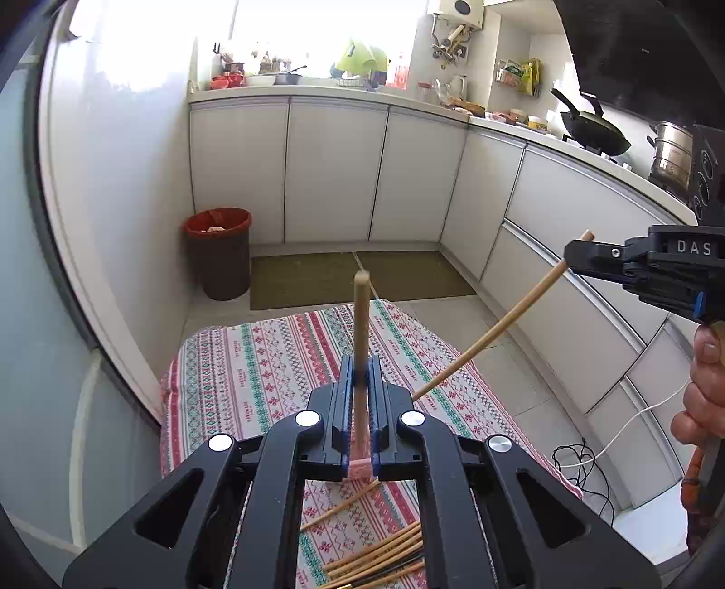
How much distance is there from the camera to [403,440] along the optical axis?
0.075m

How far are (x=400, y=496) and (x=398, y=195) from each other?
44.16 inches

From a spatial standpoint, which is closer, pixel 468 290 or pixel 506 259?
pixel 506 259

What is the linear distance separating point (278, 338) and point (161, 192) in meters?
0.558

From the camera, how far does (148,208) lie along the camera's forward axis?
1.717 ft

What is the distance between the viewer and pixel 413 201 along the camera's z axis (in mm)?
1208

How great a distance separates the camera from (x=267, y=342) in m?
0.507

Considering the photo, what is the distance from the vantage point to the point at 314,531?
261mm

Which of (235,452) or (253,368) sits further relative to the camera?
(253,368)

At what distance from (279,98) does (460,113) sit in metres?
0.746

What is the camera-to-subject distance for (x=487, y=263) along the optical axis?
3.486 feet

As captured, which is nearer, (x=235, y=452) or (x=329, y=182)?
(x=235, y=452)

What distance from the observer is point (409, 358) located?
1.747ft

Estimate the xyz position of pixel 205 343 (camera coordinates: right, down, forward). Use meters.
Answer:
(-0.309, 0.092, 0.481)

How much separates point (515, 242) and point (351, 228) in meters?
0.691

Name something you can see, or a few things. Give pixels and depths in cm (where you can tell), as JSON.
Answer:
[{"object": "chopstick", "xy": [362, 327], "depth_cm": 10.8}, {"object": "wok", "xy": [594, 128]}, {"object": "patterned cloth", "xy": [272, 357], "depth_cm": 48.4}, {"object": "red-rimmed bin", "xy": [219, 253], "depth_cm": 83.4}]

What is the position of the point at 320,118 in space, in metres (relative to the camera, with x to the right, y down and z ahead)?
(-0.155, -0.656, 0.877)

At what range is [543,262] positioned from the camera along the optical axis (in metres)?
0.782
